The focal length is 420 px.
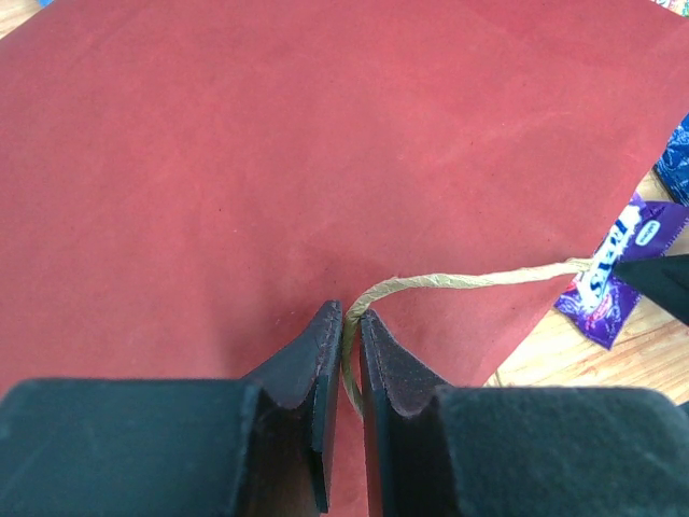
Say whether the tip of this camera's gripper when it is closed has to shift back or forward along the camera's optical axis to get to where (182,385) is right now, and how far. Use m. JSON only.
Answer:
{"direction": "back", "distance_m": 0.115}

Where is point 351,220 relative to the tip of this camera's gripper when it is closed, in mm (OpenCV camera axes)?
(1, -35, 19)

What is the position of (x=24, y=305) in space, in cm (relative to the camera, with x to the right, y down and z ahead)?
(-11.6, 1.5, 14.7)

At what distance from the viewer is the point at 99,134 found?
0.163 meters

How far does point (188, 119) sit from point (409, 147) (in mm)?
90

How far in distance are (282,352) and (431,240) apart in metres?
0.089

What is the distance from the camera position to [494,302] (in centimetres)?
15.9

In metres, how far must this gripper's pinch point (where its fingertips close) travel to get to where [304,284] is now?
0.023

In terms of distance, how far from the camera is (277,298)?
0.158m

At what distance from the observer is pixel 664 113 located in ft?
0.568

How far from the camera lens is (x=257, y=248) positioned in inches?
6.33

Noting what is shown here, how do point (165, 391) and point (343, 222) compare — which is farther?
point (343, 222)

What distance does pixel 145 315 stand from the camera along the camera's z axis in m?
0.146

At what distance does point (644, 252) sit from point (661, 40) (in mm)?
216

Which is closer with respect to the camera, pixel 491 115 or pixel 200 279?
pixel 200 279

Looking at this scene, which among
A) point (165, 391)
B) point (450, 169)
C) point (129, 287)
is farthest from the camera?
point (450, 169)

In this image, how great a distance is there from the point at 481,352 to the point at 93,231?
152mm

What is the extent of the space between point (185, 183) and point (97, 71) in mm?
62

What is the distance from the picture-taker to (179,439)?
31 millimetres

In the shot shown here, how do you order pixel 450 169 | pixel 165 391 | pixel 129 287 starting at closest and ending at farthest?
pixel 165 391 < pixel 129 287 < pixel 450 169

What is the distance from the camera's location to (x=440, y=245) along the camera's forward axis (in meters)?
0.167

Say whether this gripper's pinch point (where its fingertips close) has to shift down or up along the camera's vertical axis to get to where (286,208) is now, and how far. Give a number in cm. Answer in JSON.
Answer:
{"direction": "up", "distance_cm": 4.0}

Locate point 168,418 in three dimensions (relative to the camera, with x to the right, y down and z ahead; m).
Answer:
(-0.014, 0.012, 0.032)

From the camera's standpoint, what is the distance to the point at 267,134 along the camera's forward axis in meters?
0.170

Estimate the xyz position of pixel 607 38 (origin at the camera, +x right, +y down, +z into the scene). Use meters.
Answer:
(0.112, -0.098, 0.181)

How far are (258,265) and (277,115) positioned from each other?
6.2 centimetres

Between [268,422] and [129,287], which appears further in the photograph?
[129,287]
